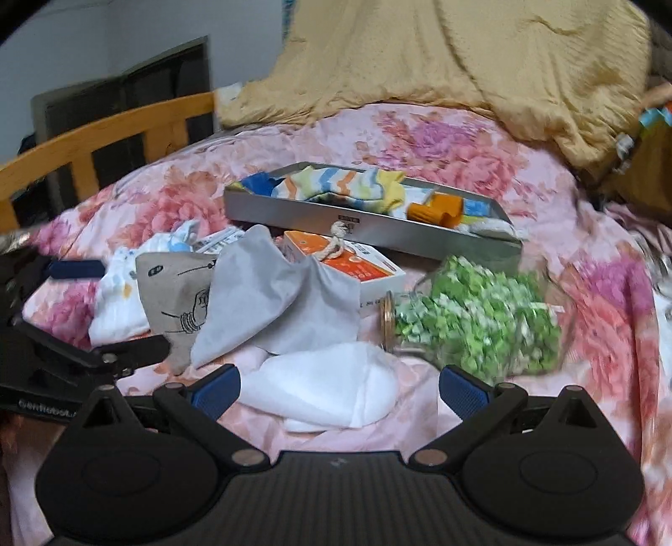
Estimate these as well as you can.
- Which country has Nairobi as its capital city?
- Nairobi is the capital city of Kenya.
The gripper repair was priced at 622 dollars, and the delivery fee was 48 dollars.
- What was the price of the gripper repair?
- 622 dollars
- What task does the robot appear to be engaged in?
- Sorting or tidying small cloth items
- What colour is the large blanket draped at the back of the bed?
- The blanket at the back is pale yellow.
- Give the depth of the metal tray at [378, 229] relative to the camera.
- 30.6cm
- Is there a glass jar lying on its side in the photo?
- Yes, there is.
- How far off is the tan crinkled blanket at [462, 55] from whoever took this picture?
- 59.4cm
